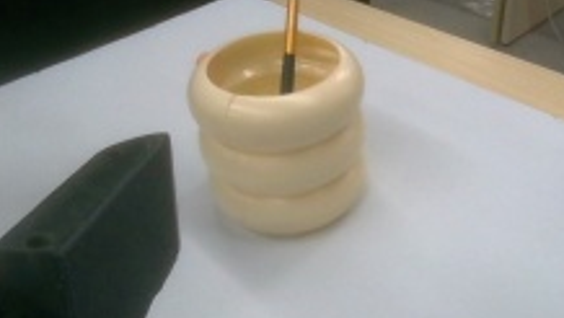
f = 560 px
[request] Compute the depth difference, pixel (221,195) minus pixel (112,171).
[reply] 273 millimetres
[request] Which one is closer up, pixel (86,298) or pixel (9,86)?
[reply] pixel (86,298)
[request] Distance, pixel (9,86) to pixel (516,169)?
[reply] 446 millimetres
